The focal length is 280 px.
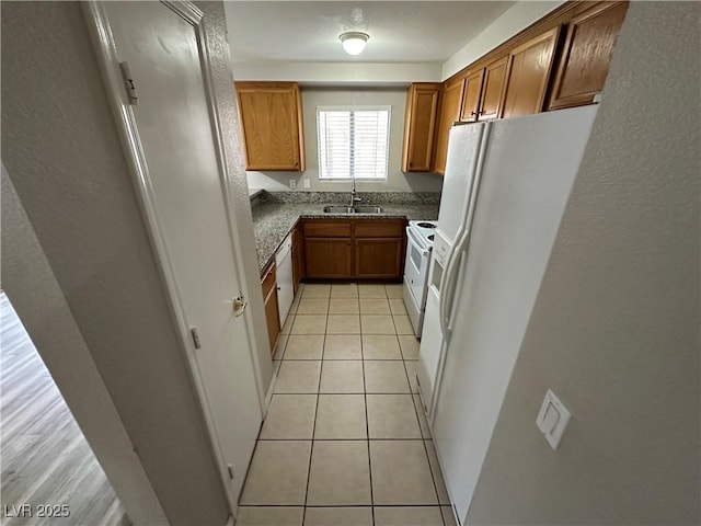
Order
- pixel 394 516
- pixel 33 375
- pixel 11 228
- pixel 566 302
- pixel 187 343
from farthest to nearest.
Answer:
1. pixel 33 375
2. pixel 394 516
3. pixel 187 343
4. pixel 566 302
5. pixel 11 228

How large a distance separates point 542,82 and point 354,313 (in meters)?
2.30

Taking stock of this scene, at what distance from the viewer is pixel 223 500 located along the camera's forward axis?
1243 mm

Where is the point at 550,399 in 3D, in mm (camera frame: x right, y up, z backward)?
(464, -317, -645)

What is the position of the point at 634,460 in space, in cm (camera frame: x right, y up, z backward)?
(47, -32, -46)

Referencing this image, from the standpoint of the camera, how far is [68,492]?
1.38 m

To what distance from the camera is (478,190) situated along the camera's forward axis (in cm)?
109

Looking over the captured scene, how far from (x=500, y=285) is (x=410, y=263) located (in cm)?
182

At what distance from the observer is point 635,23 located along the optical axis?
456mm

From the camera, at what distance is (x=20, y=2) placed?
0.45 metres

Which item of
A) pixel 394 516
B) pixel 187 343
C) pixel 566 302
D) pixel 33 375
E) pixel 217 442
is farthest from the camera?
pixel 33 375

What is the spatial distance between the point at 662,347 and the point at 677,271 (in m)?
0.12

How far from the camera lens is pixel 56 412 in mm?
1790

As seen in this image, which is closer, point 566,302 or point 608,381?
point 608,381

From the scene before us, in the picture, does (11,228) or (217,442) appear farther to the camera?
(217,442)

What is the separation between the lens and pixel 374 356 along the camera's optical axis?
2.35 meters

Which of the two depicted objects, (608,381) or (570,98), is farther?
(570,98)

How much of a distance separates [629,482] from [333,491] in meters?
1.38

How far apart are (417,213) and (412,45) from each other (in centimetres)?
157

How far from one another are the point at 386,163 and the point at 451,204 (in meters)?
2.36

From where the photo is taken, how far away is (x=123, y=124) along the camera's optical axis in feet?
2.04

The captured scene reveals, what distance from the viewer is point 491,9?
5.73 feet

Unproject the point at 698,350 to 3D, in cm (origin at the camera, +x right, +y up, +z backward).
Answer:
(46, -11, -37)
